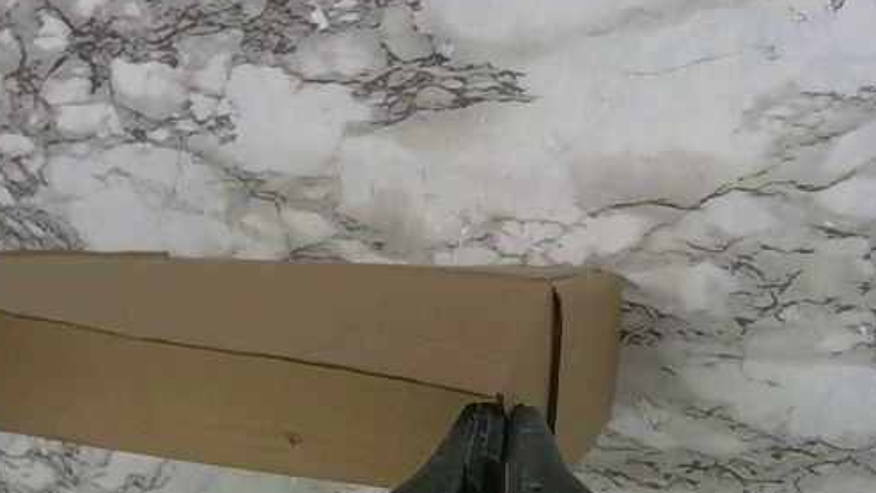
Q: What's the distance to the box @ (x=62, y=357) from the camera position?
A: About 20.3 cm
Q: Tell me if the box is further right than the fingers. (yes/no)
A: No
